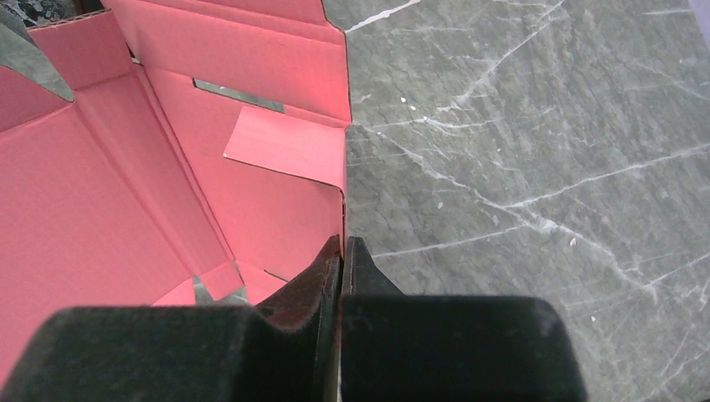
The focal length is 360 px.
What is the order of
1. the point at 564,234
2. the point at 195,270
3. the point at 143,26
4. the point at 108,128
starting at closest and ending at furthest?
the point at 143,26 → the point at 108,128 → the point at 195,270 → the point at 564,234

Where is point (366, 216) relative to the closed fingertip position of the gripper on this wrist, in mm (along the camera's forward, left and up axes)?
(144, -10, 5)

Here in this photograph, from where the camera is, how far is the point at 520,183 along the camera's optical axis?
0.328m

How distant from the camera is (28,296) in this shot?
148 millimetres

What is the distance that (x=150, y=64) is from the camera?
0.137 m

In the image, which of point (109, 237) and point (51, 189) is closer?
point (51, 189)

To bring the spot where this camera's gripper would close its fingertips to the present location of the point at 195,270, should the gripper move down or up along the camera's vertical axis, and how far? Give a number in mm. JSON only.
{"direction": "down", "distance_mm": 22}

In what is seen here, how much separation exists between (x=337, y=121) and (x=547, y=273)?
29.0 centimetres

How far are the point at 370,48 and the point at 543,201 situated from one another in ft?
0.680

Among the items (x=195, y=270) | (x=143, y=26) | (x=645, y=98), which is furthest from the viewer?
(x=645, y=98)

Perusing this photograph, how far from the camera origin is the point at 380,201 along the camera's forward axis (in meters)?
0.296

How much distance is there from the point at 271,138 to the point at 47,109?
8.5cm

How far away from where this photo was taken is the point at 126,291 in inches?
7.12

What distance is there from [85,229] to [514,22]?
359mm

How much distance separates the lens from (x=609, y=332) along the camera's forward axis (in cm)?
34.8

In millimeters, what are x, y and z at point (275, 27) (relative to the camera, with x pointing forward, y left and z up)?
(107, 25, 51)

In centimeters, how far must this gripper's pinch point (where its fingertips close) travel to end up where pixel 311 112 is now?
5.5

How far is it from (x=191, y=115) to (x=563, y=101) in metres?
0.330

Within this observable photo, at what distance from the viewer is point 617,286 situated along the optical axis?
1.153 feet

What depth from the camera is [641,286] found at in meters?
0.359

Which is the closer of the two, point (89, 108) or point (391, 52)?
point (89, 108)

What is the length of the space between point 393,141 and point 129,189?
19.4 centimetres

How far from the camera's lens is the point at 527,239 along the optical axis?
328 mm

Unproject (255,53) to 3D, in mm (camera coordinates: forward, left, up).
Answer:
(116, 34, 47)

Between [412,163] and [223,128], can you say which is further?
[412,163]

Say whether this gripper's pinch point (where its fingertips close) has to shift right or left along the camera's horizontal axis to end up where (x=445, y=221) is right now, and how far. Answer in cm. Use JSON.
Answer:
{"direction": "right", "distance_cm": 7.7}

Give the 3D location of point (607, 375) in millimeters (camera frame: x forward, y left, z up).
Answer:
(346, -237, -170)
